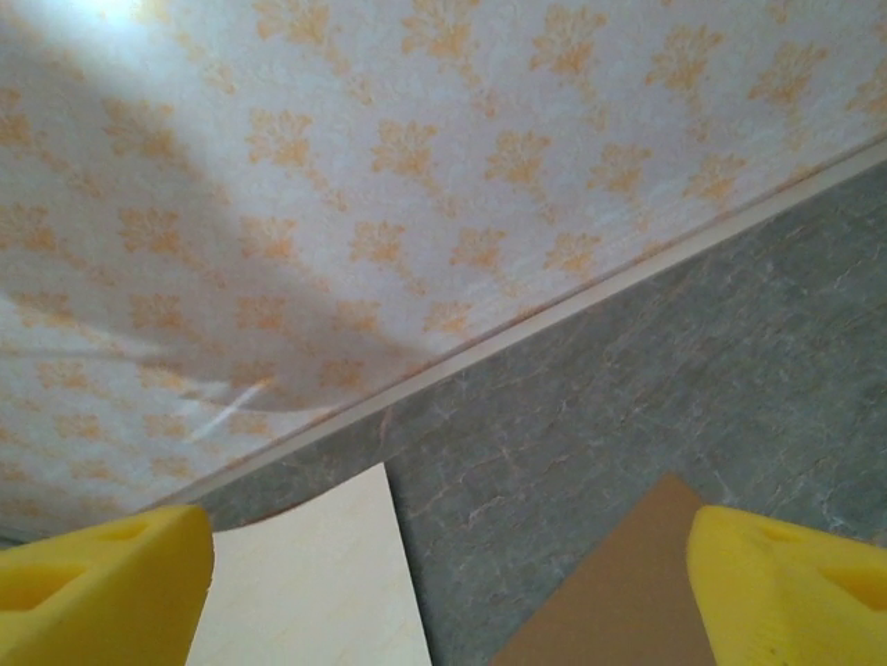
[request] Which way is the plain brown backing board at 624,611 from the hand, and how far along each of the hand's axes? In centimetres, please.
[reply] Right 12.1 centimeters; down 26.6 centimeters; forward 18.1 centimeters.
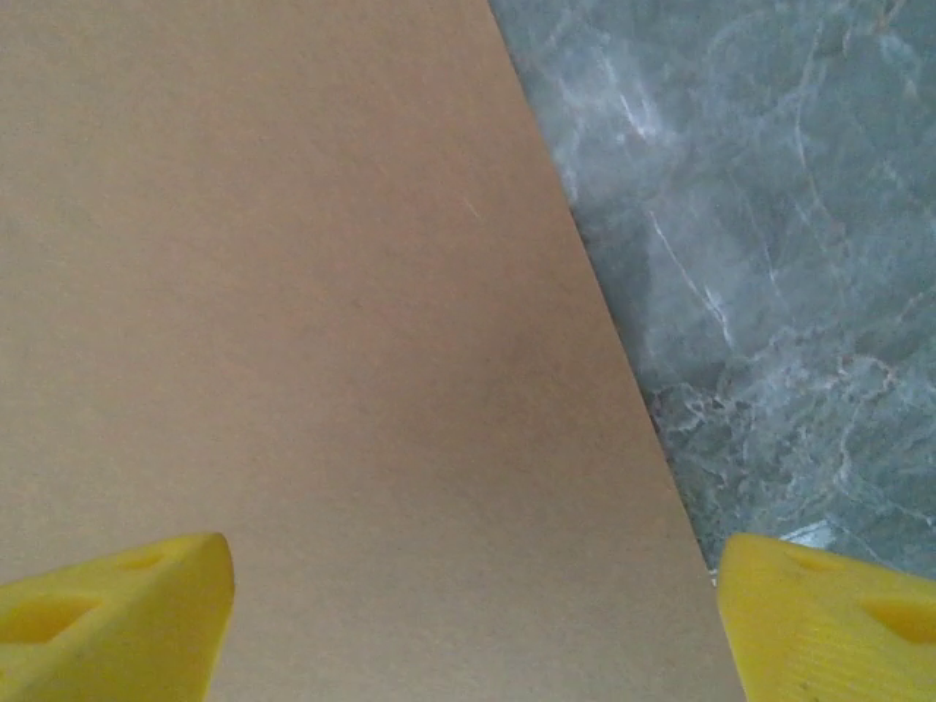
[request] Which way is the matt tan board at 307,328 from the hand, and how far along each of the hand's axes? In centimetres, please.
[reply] Left 3.8 centimeters; up 2.0 centimeters; forward 4.9 centimeters.
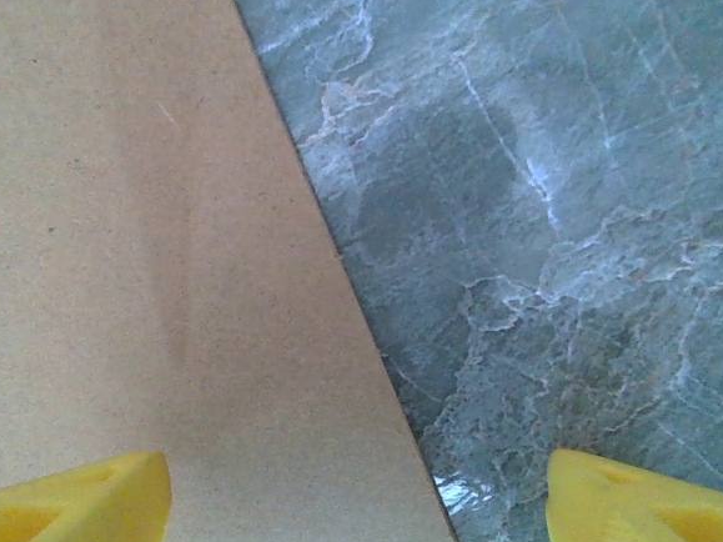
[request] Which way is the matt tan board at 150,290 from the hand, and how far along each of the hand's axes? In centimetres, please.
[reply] Left 4.0 centimeters; up 3.1 centimeters; forward 1.6 centimeters.
